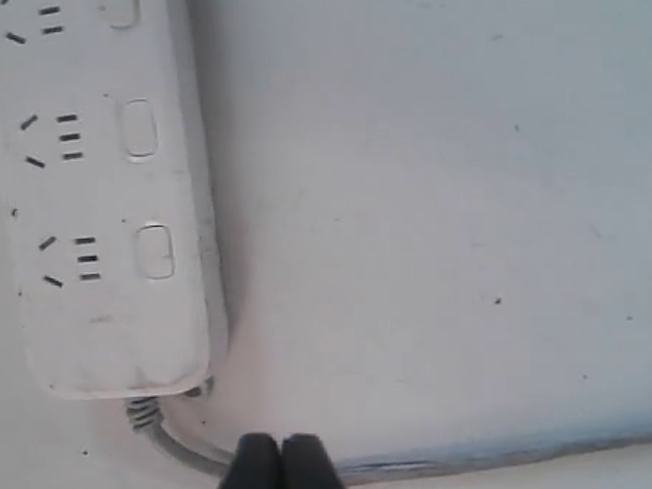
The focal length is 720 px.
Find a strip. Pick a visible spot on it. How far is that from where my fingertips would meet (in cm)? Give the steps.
Where the fingertips would meet: at (279, 487), depth ≈ 12.0 cm
Strip: at (104, 196), depth ≈ 24.1 cm
Forward = object depth - fingertip depth = 24.1 - 12.0 = 12.1 cm
Right of the fingertips ≈ -5.7 cm
Down from the fingertips ≈ -6.5 cm
Total distance = sqrt(forward^2 + right^2 + down^2) = sqrt(12.1^2 + (-5.7)^2 + (-6.5)^2) = 14.9 cm
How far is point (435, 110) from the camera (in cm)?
24.0
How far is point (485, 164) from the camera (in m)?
0.238
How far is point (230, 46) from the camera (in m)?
0.254
